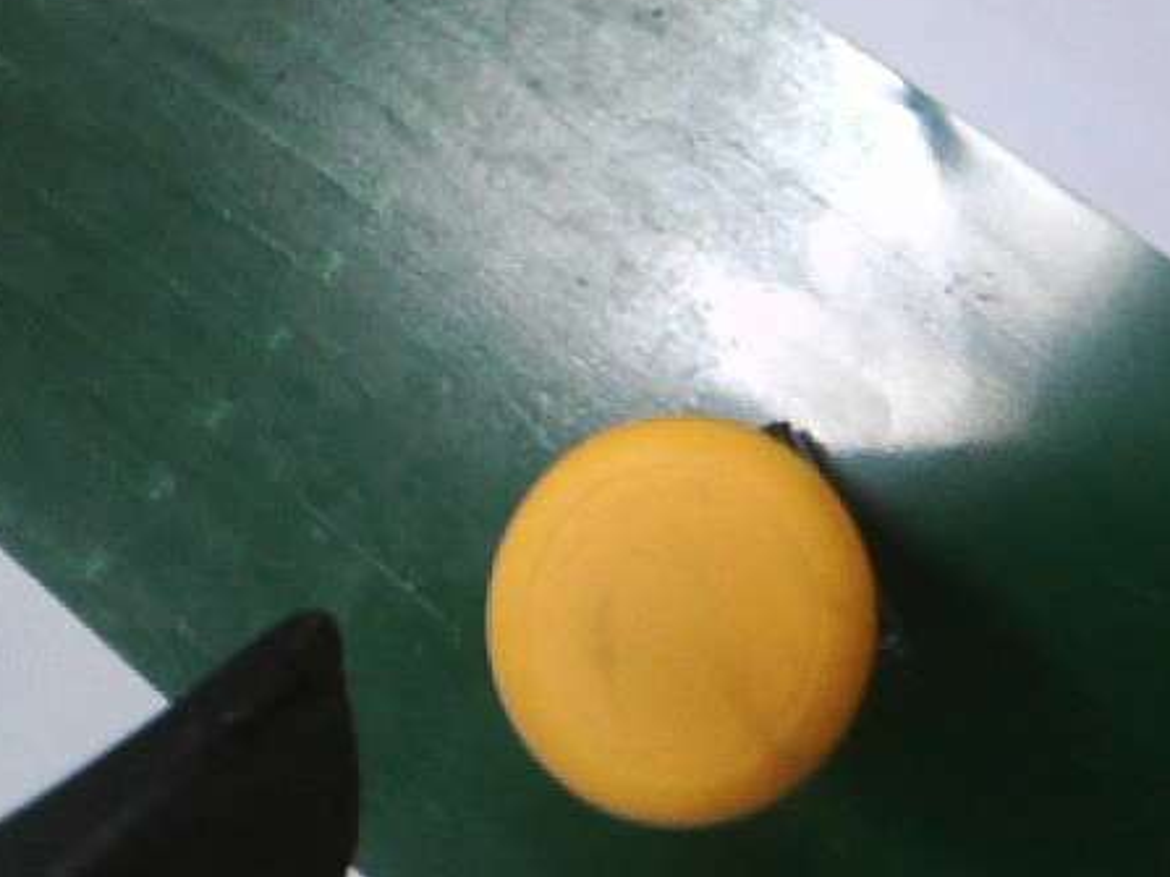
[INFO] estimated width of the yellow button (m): 0.038
